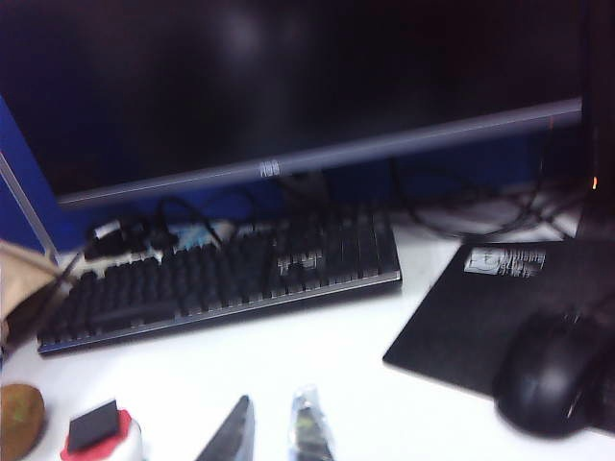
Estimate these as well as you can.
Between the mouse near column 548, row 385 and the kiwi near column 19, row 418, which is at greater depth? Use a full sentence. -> Comparing the kiwi near column 19, row 418 and the mouse near column 548, row 385, the more distant object is the kiwi.
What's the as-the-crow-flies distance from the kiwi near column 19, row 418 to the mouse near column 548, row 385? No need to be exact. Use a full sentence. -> The kiwi near column 19, row 418 and the mouse near column 548, row 385 are 42 cm apart.
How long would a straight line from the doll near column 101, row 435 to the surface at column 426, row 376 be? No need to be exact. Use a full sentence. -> The actual distance between the doll near column 101, row 435 and the surface at column 426, row 376 is close to 25 cm.
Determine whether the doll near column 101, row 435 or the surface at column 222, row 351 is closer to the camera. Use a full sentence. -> Of the doll near column 101, row 435 and the surface at column 222, row 351, the shallower in depth is the doll near column 101, row 435.
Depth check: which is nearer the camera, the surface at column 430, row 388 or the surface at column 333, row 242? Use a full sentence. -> Between the surface at column 430, row 388 and the surface at column 333, row 242, the lens is nearest to the surface at column 430, row 388.
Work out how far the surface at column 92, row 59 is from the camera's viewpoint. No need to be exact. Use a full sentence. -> The depth of the surface at column 92, row 59 is 47 cm.
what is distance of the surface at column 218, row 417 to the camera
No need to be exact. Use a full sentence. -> Relative to the camera, the surface at column 218, row 417 sits at a depth of 37 cm.
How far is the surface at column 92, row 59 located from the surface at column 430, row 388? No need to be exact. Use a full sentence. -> The segment joining the surface at column 92, row 59 and the surface at column 430, row 388 has a length of 47 cm.
